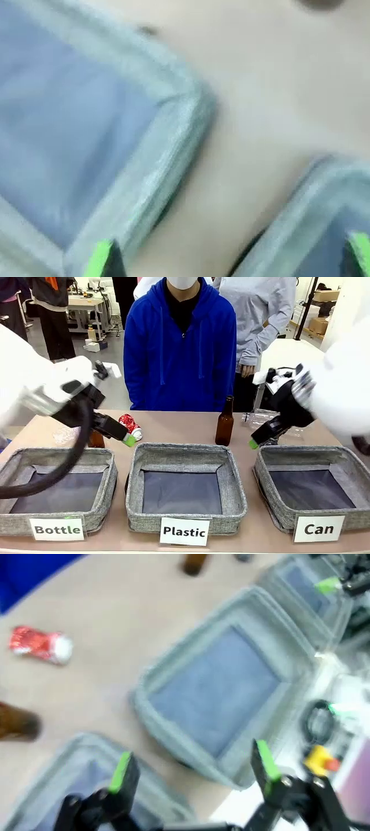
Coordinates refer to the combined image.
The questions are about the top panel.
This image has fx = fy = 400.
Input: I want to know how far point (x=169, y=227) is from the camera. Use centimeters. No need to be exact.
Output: Around 33 cm.
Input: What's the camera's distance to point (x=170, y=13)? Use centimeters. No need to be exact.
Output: Around 34 cm.
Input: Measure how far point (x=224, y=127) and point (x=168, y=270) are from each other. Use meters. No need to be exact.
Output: Around 0.13 m.
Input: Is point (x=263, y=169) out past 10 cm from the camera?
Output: Yes.
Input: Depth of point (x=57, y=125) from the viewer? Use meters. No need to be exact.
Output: Around 0.34 m.
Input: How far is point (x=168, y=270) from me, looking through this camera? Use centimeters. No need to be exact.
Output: Around 33 cm.
